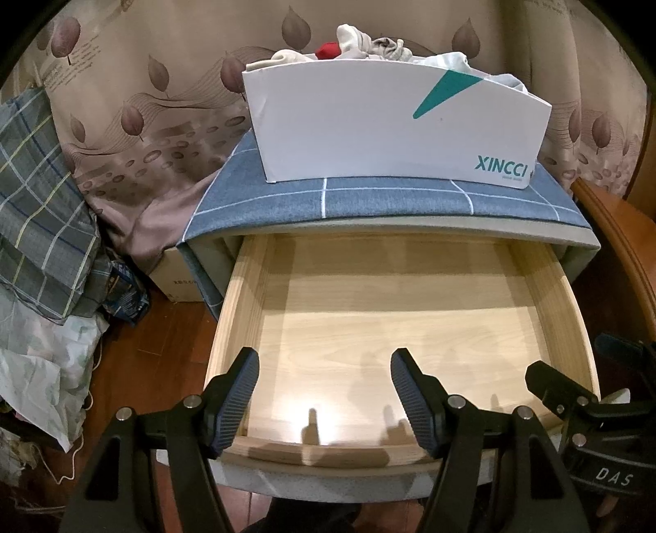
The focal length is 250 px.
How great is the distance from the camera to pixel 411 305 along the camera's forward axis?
0.985ft

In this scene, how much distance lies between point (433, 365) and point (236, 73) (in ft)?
1.954

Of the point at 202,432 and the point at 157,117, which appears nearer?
the point at 202,432

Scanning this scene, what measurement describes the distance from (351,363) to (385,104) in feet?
0.838

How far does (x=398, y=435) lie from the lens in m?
0.214

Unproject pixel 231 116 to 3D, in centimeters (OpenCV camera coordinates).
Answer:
(-19.6, -35.2, 42.6)

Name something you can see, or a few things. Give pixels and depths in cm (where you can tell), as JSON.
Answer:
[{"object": "white XINCCI box", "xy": [349, 122], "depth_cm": 18.1}, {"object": "cardboard box", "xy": [176, 279], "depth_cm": 61.5}, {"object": "leaf-patterned curtain", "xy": [143, 102], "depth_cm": 33.3}, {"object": "pale wooden drawer", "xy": [565, 303]}]

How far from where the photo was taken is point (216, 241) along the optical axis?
24.1 centimetres

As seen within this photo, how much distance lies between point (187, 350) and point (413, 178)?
68.7 centimetres

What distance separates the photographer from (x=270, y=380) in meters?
0.257

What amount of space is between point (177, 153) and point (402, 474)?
0.694m

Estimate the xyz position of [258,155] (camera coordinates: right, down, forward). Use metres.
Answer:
(-0.081, -0.154, 0.274)

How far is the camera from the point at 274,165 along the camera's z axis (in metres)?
0.216

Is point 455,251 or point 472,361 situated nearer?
point 472,361

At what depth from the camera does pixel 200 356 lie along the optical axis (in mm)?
610

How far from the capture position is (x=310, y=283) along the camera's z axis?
328 millimetres

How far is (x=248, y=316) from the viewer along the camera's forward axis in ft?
0.866

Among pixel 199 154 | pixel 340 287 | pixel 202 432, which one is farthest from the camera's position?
pixel 199 154
